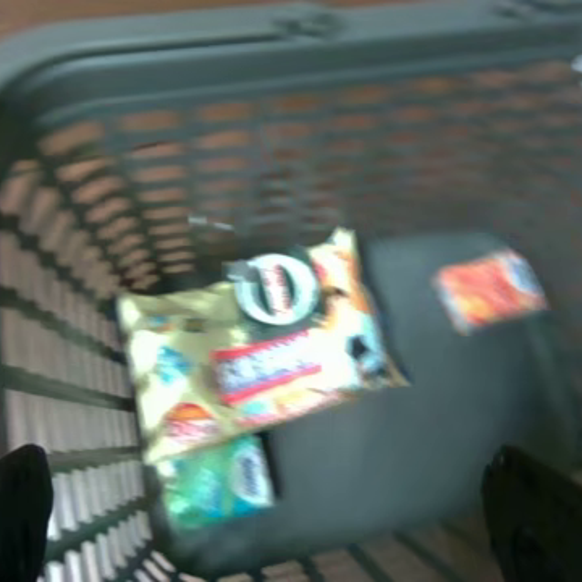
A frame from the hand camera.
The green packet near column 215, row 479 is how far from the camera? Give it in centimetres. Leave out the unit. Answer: 37.6
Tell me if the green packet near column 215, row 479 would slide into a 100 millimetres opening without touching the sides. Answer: yes
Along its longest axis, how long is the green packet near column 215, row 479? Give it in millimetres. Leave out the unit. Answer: 76
